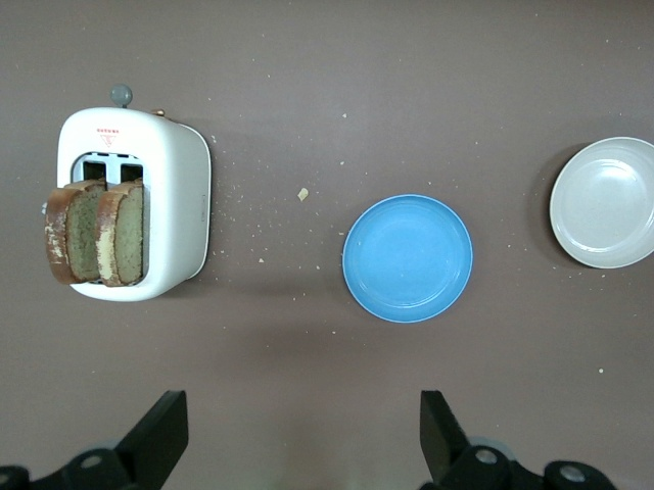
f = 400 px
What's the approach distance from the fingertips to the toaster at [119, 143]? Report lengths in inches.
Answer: ~11.0 inches
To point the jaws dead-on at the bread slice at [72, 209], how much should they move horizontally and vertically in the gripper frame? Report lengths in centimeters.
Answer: 23.9 centimeters left, 8.2 centimeters up
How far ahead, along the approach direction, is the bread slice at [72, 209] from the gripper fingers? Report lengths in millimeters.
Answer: ~222 millimeters
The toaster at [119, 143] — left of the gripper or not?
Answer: yes
